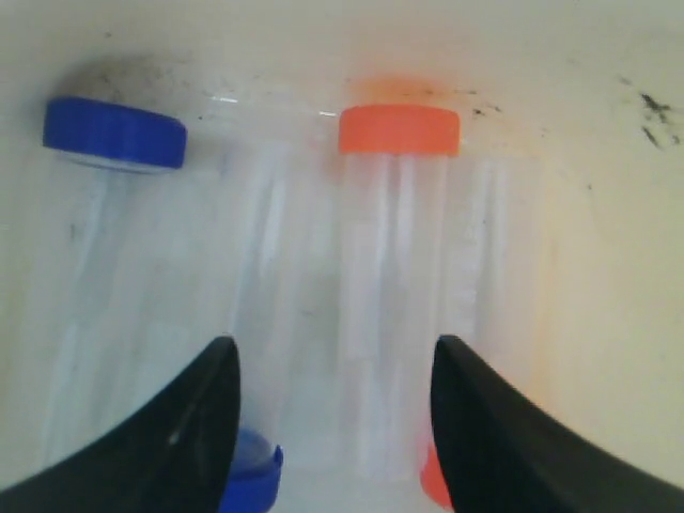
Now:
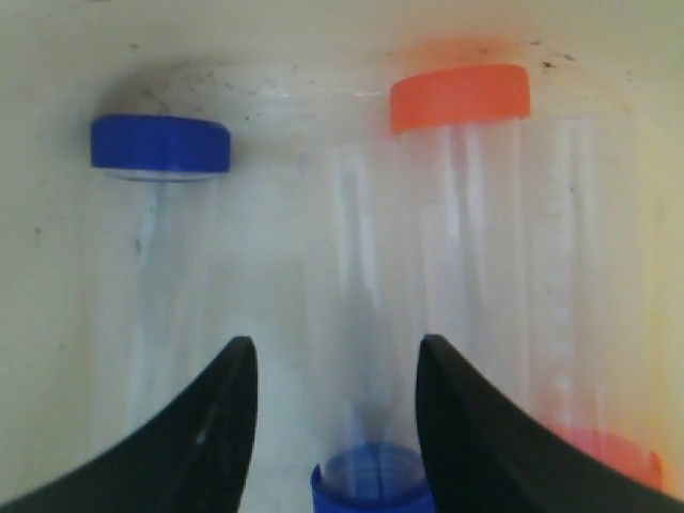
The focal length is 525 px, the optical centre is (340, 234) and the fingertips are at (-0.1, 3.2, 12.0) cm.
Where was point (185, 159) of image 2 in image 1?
[141, 151]
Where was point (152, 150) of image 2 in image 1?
[109, 138]
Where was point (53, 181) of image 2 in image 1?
[4, 156]
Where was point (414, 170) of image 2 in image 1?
[353, 190]
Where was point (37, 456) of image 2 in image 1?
out of view
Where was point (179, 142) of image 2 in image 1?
[136, 134]
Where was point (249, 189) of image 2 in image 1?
[195, 186]
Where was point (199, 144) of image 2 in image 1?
[156, 138]
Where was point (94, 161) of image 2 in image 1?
[46, 141]
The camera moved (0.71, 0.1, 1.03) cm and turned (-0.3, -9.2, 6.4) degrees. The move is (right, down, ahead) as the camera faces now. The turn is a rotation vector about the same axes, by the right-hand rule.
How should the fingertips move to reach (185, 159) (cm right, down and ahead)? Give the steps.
In image 1: (141, 151)
Lens distortion: small
With the camera's turn undone = (141, 151) rotated by (0.3, 9.2, -6.4) degrees = (225, 169)
Disparity in x = 225 - 185 = 40 px
Pixels from centre = 225 - 340 = -115 px
Depth = (focal length * move right - pixels from centre * move ahead) / disparity = (525 * 0.71 - (-115) * 1.03) / 40 = (372.75 - (-118.45)) / 40 = 491.2 / 40 = 12.3 cm
Right of the camera = (x - centre x) * depth / focal length = (185 - 340) * 12.3 / 525 = -3.6 cm
Down from the camera = (y - centre y) * depth / focal length = (159 - 234) * 12.3 / 525 = -1.8 cm
From the fingertips = (right, down, depth) - fingertips = (-3.6, -1.8, 12.3) - (-0.1, 3.2, 12.0) = (-3.5, -5.0, 0.3) cm
Would closing now pinch that exact spot? no
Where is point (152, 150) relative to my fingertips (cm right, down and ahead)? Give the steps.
In image 1: (109, 138)
Lens distortion: small
With the camera's turn undone = (109, 138) rotated by (0.3, 9.2, -6.4) degrees = (195, 161)
Disparity in x = 195 - 152 = 43 px
Pixels from centre = 195 - 340 = -145 px
Depth = (focal length * move right - pixels from centre * move ahead) / disparity = (525 * 0.71 - (-145) * 1.03) / 43 = (372.75 - (-149.35)) / 43 = 522.1 / 43 = 12.1 cm
Right of the camera = (x - centre x) * depth / focal length = (152 - 340) * 12.1 / 525 = -4.3 cm
Down from the camera = (y - centre y) * depth / focal length = (150 - 234) * 12.1 / 525 = -1.9 cm
From the fingertips = (right, down, depth) - fingertips = (-4.3, -1.9, 12.1) - (-0.1, 3.2, 12.0) = (-4.2, -5.1, 0.1) cm
Would closing now pinch that exact spot? no
